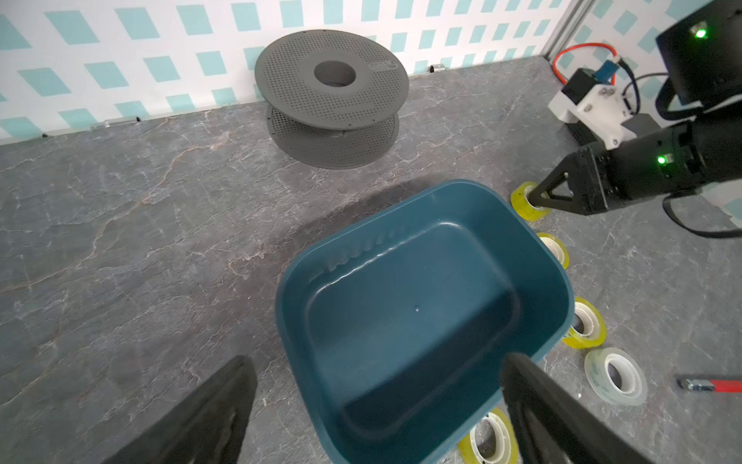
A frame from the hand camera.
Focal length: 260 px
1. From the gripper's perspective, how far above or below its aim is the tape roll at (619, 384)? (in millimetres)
Down 166 mm.
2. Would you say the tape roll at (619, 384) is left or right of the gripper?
Right.
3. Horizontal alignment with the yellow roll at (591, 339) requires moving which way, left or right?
Right.
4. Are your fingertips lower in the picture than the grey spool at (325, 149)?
Yes.
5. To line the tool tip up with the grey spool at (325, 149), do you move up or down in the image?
Up.
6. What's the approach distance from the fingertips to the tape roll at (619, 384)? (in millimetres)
Around 103 mm.
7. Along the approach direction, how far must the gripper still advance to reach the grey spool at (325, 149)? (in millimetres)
Around 305 mm.
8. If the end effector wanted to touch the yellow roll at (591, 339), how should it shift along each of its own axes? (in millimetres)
Right 224 mm, down 131 mm, forward 125 mm.
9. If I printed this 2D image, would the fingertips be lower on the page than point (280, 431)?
No.
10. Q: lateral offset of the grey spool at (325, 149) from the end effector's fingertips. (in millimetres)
Left 67 mm.
